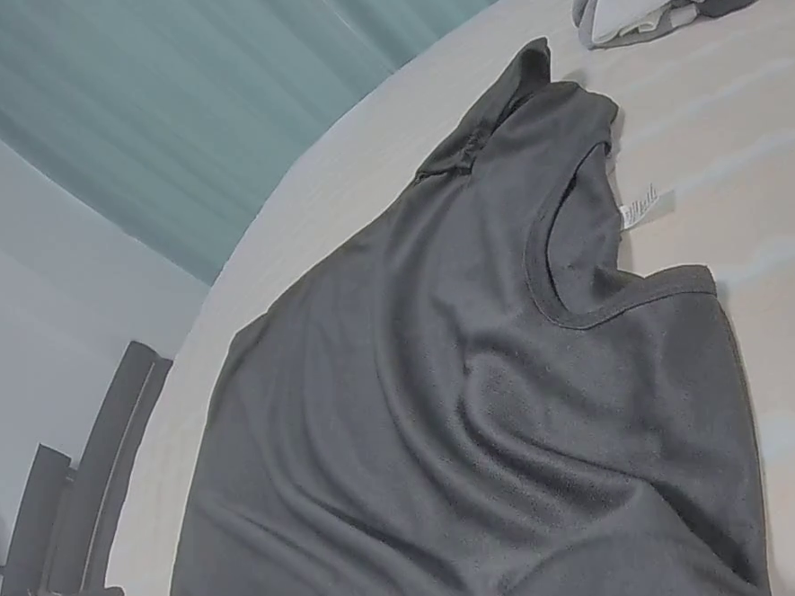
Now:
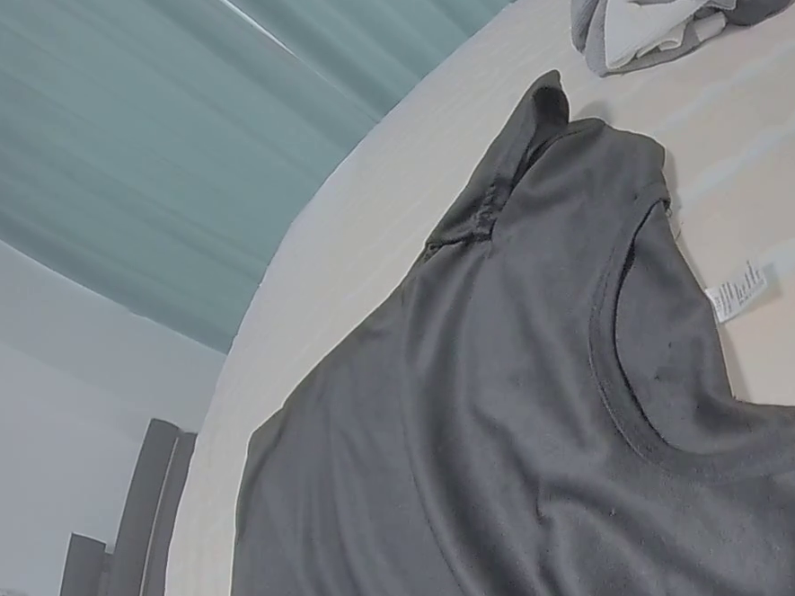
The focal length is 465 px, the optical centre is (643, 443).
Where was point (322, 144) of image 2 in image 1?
[335, 88]
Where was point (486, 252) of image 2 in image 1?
[465, 182]
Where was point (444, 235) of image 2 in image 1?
[432, 167]
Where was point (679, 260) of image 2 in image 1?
[605, 185]
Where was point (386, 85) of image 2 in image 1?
[405, 40]
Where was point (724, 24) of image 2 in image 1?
[696, 14]
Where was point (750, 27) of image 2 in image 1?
[716, 18]
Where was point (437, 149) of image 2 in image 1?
[441, 100]
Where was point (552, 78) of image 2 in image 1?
[539, 44]
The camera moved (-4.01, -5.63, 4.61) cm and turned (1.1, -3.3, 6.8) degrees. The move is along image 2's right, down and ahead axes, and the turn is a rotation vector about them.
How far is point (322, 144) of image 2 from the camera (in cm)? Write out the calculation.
Same point in image 1: (335, 88)
Lens distortion: too large to triangulate
Depth by eye ≈ 126.8 cm
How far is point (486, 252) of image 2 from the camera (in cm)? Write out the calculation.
Same point in image 1: (465, 182)
Lens distortion: too large to triangulate
Depth by eye ≈ 30.2 cm
